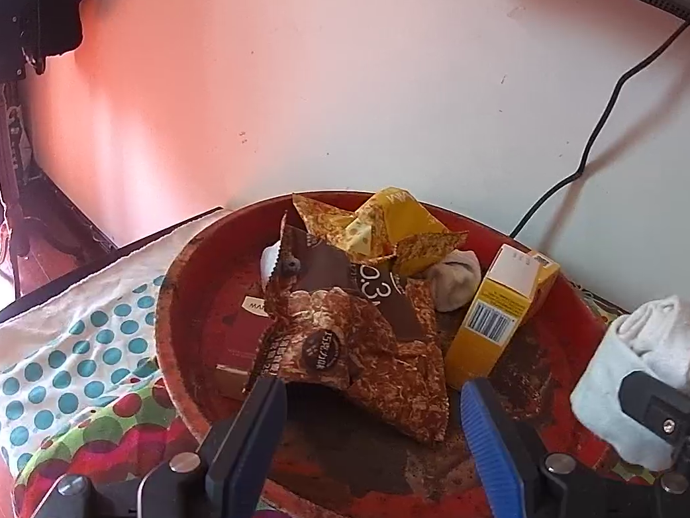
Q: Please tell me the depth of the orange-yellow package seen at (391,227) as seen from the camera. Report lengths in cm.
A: 29.6 cm
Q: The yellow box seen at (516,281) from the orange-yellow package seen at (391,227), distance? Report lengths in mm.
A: 109 mm
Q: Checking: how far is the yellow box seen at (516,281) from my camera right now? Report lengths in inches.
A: 8.6 in
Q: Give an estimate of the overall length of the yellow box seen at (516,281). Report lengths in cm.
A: 10.1 cm
